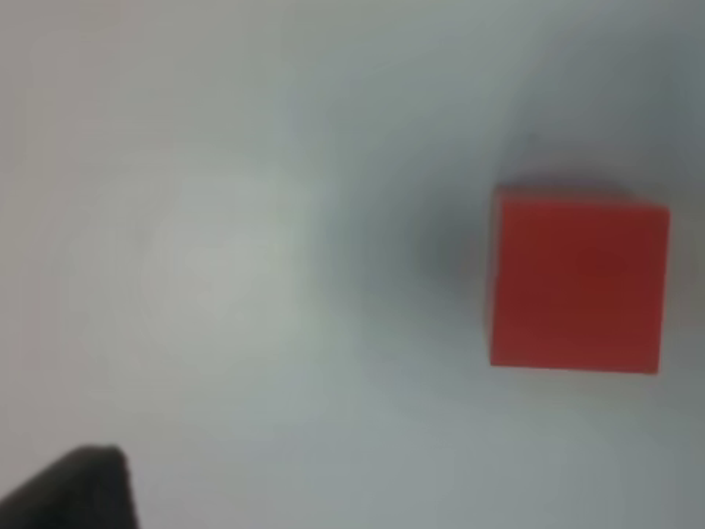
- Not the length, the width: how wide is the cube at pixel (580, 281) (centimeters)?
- 3.9 centimeters.
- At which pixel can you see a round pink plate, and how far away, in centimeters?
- No round pink plate in view.
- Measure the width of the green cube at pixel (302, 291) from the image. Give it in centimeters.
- No green cube in this image.
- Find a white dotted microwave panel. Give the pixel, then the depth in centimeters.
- Not in this picture.
